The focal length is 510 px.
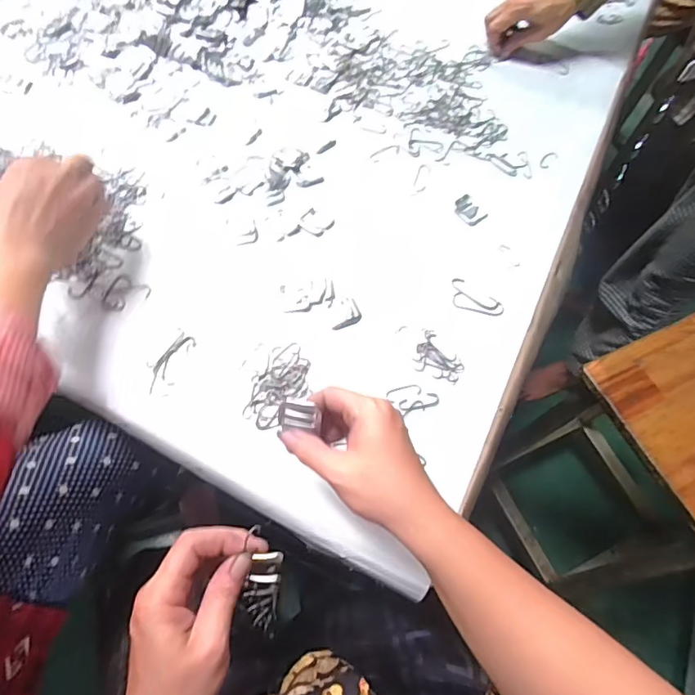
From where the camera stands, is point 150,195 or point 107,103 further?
point 107,103

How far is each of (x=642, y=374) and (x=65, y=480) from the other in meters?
0.700

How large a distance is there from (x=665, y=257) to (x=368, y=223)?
26.61 inches

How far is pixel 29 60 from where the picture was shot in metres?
0.643

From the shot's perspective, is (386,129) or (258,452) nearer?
(258,452)

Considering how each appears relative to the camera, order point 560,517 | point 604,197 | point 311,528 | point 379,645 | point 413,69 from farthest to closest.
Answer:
1. point 560,517
2. point 604,197
3. point 413,69
4. point 379,645
5. point 311,528

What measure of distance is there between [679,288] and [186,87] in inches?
35.22

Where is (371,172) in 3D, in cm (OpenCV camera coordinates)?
(2.8, -20.5, 59.4)

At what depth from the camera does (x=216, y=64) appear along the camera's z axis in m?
0.654

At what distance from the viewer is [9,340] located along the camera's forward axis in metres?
0.338

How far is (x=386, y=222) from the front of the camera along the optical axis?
1.828ft

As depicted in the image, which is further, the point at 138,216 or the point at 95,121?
the point at 95,121

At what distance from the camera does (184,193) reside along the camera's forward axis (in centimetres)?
55.8

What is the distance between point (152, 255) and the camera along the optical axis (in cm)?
51.5

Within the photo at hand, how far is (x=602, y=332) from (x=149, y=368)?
3.362ft

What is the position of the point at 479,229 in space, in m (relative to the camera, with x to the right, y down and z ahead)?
(0.147, -0.131, 0.563)

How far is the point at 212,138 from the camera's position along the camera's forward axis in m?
0.603

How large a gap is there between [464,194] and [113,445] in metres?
0.484

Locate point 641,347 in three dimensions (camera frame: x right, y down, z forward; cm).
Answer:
(40.4, -0.1, 69.7)

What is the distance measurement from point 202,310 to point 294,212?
151mm

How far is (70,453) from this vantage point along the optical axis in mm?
530

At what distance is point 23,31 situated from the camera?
67.1 centimetres

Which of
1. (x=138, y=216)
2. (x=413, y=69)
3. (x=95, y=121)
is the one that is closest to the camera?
(x=138, y=216)
